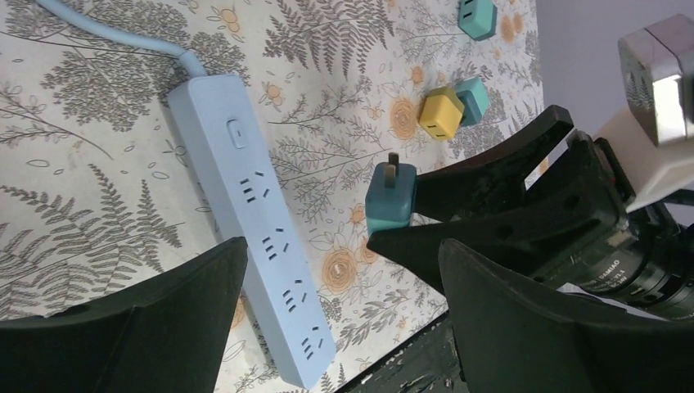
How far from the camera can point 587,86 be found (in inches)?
23.88

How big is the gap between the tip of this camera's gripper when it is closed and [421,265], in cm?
8.0

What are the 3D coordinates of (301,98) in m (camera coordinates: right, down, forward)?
(-0.039, -0.085, 0.293)

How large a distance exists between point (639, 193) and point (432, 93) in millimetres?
264

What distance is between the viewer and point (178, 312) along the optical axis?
9.0 cm

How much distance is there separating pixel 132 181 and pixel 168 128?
40 mm

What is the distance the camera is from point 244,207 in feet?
0.739

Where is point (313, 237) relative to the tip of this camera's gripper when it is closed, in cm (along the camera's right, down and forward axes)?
(-2.8, 1.3, 15.5)

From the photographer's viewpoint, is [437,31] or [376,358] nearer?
[376,358]

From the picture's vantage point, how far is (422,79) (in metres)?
0.393

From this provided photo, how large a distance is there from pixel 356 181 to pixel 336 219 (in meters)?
0.042

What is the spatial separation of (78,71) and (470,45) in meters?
0.425

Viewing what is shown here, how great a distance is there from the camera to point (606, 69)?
581mm

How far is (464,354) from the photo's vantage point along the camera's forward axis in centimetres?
11.8

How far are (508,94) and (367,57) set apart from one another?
0.941 feet

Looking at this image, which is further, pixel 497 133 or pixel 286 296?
pixel 497 133

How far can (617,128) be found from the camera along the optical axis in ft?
0.586

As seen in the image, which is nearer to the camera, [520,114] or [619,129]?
[619,129]

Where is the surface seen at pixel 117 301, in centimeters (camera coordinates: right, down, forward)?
(-5.4, 2.4, 8.1)

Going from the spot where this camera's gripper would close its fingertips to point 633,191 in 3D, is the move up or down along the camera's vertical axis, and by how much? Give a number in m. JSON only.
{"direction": "up", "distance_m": 0.023}

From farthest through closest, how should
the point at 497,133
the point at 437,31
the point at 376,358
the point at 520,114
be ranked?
the point at 520,114 > the point at 497,133 > the point at 437,31 > the point at 376,358

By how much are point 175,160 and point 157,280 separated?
6.18 inches

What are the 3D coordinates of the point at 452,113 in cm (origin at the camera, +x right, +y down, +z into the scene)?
(11.4, -9.6, 38.7)

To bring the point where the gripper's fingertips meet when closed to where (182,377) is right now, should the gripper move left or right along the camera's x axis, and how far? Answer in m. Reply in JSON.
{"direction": "left", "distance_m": 0.042}

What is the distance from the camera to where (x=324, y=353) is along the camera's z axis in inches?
10.87

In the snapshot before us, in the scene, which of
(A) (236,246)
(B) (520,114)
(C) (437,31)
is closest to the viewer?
(A) (236,246)

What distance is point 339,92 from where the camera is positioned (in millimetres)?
319
